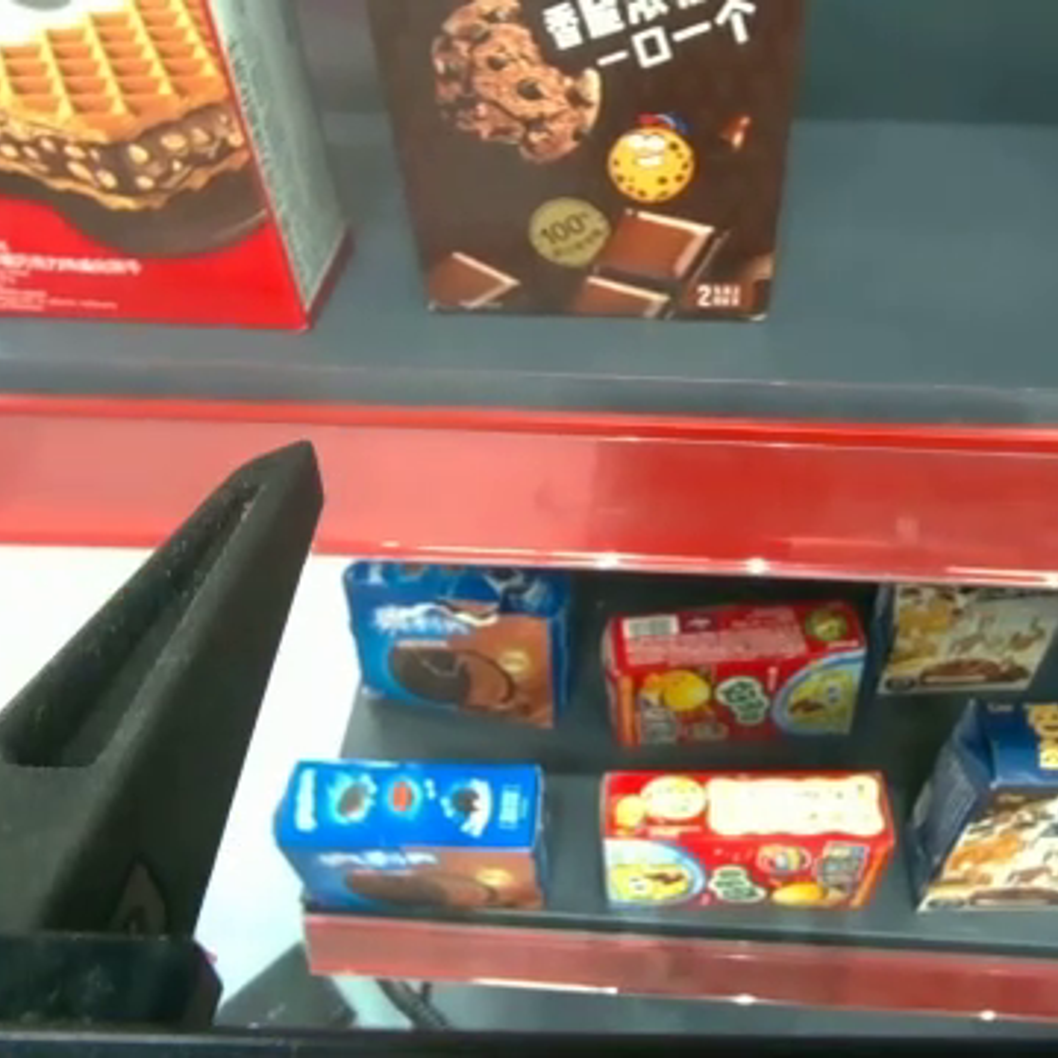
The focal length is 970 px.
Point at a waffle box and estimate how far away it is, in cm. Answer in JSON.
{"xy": [92, 127], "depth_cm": 19.7}
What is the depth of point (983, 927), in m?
0.496
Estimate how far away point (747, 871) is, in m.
0.478
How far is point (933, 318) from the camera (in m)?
0.240
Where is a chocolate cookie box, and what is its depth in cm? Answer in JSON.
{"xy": [595, 113], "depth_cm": 19.8}
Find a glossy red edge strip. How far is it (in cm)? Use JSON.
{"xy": [671, 495], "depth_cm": 22.4}
